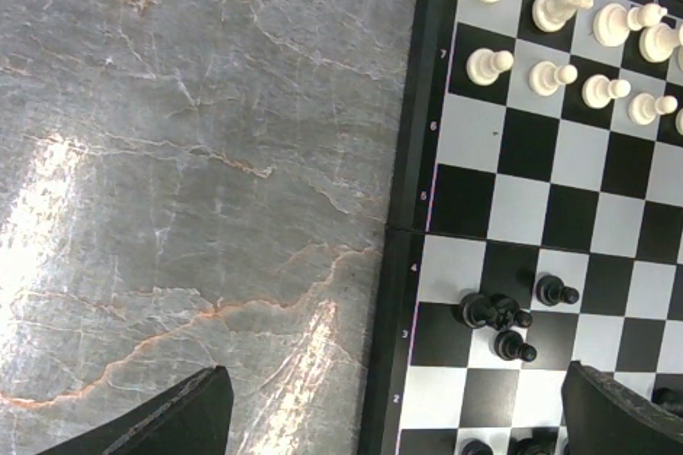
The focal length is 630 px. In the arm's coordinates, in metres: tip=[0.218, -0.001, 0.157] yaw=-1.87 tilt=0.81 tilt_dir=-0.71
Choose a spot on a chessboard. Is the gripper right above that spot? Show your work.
Chessboard: at (545, 187)
Where the gripper would land: (271, 296)
Gap right in the image ≈ 0.135 m
Gap up in the image ≈ 0.050 m
Image right, in the arm's axes = (cos(yaw), sin(yaw)) = (cos(-1.87), sin(-1.87)) = (-0.295, -0.956)
Image up, in the arm's axes = (-sin(yaw), cos(yaw)) = (0.956, -0.295)
Move = gap right · image right + gap up · image up = 0.135 · (-0.295, -0.956) + 0.050 · (0.956, -0.295) = (0.008, -0.144) m
Target = tip + move = (0.218, -0.001) + (0.008, -0.144) = (0.226, -0.145) m
Distance to move = √(0.008² + (-0.144)²) = 0.144 m
Lined up (within 0.02 m)? 0.144 ≥ 0.02, so no
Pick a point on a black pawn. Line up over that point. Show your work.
Black pawn: at (554, 293)
Where the gripper would land: (271, 296)
Gap right in the image ≈ 0.141 m
Gap up in the image ≈ -0.004 m
Image right, in the arm's axes = (cos(yaw), sin(yaw)) = (cos(-1.87), sin(-1.87)) = (-0.295, -0.956)
Image up, in the arm's axes = (-sin(yaw), cos(yaw)) = (0.956, -0.295)
Move = gap right · image right + gap up · image up = 0.141 · (-0.295, -0.956) + (-0.004) · (0.956, -0.295) = (-0.045, -0.134) m
Target = tip + move = (0.218, -0.001) + (-0.045, -0.134) = (0.173, -0.135) m
Distance to move = √((-0.045)² + (-0.134)²) = 0.141 m
Already lined up (within 0.02 m)? 0.141 ≥ 0.02, so no
